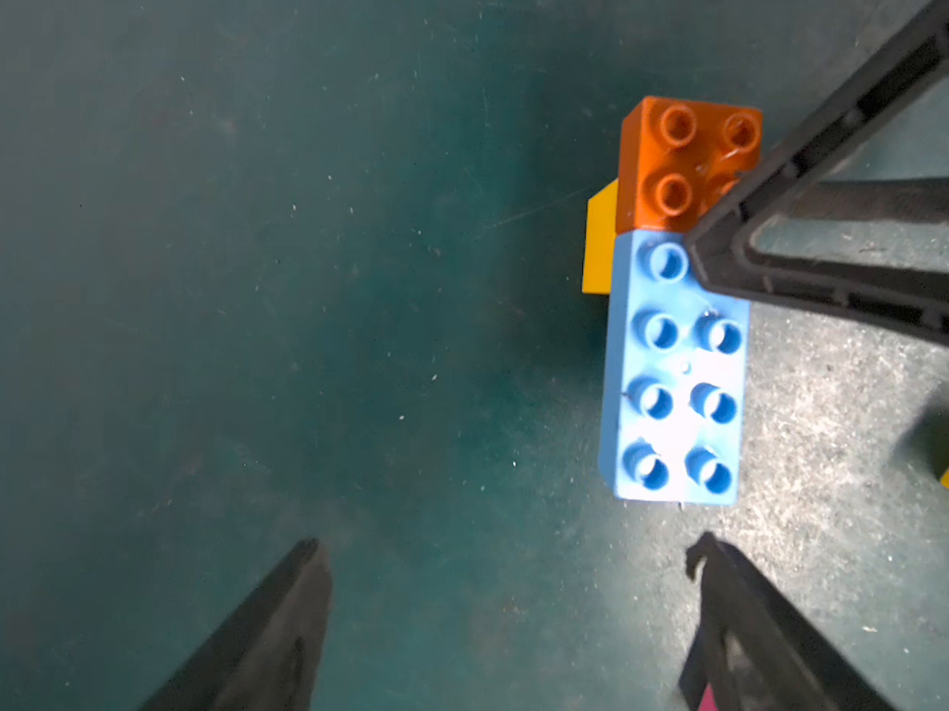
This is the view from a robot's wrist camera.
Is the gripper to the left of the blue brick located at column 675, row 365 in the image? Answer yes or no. yes
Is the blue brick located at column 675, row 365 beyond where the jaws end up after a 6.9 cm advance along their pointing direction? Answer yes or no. no
